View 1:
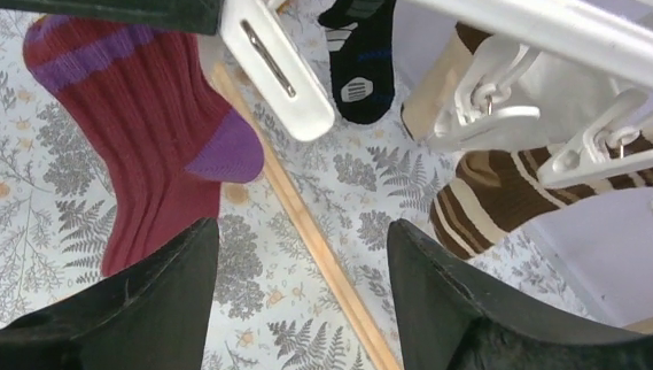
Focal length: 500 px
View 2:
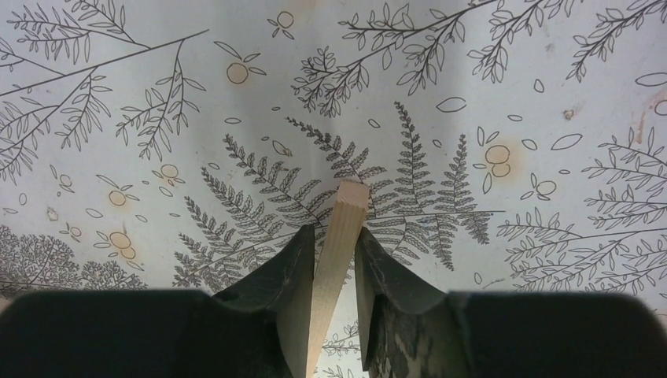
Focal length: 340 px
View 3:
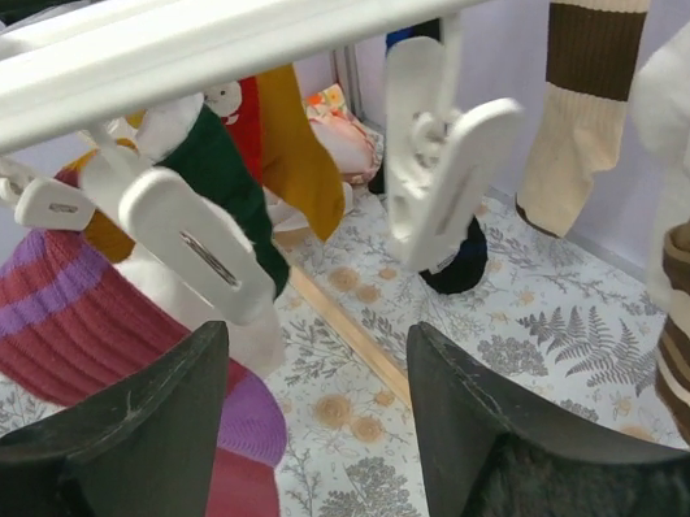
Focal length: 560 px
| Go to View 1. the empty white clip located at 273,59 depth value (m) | 0.131 |
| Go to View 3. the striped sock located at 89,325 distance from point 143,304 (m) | 0.020 |
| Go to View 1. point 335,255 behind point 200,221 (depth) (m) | 0.503 |
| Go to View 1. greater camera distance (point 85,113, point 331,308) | point 331,308 |
